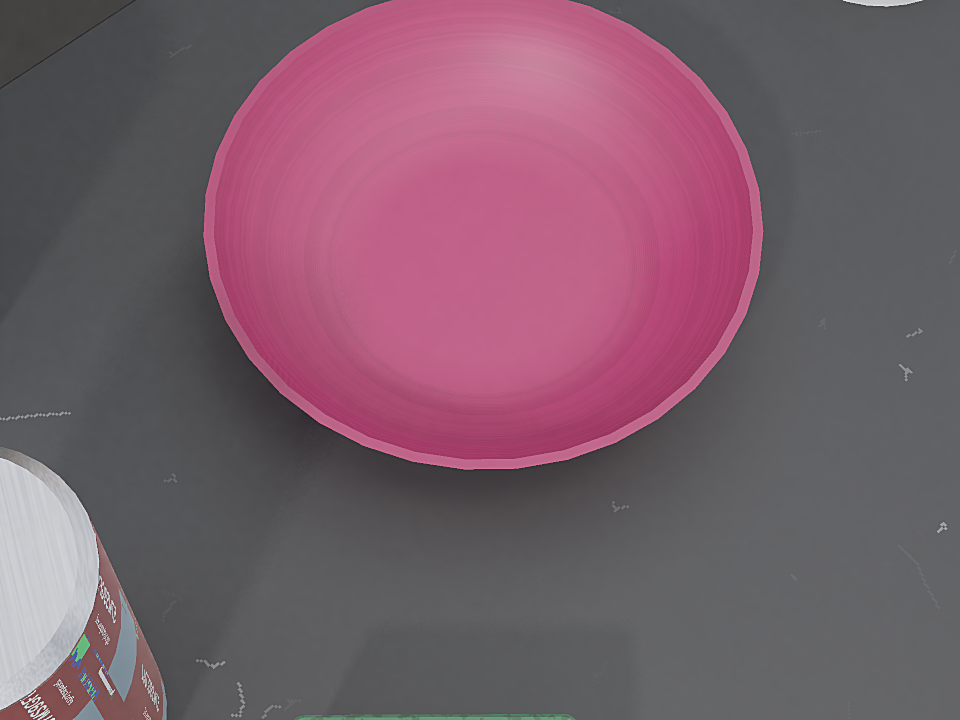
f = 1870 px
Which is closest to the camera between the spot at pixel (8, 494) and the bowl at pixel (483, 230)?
The spot at pixel (8, 494) is the nearer one.
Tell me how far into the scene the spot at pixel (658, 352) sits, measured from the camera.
Depth: 55.7 cm.
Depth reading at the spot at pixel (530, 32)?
Close to 59.6 cm.
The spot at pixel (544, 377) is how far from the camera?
Roughly 56.5 cm.
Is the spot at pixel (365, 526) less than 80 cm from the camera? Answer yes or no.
Yes.
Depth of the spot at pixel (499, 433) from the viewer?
Estimated at 54.5 cm.
